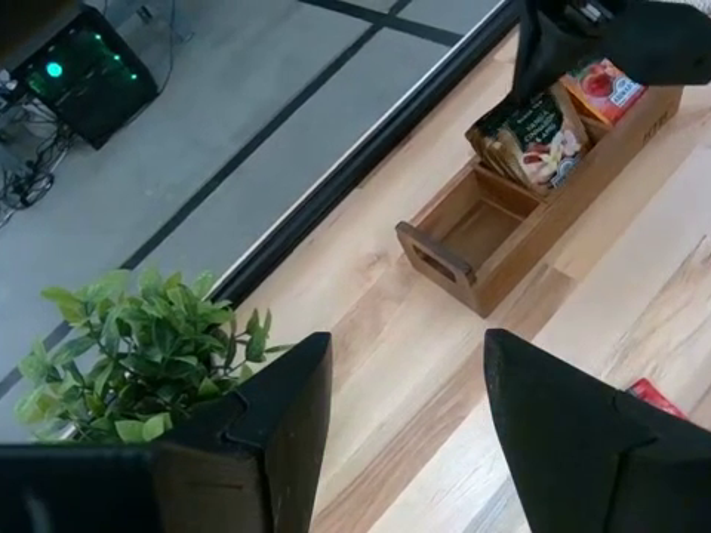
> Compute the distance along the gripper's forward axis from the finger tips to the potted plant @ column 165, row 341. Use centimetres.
16.3
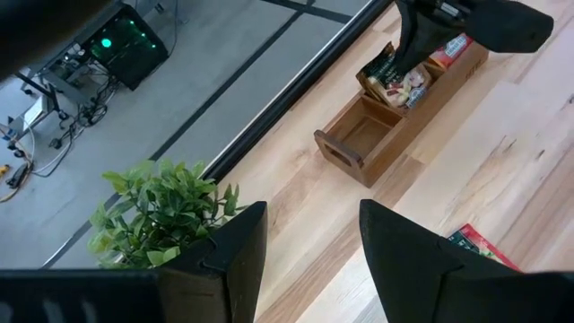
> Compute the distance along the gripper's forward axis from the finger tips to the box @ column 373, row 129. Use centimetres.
28.2
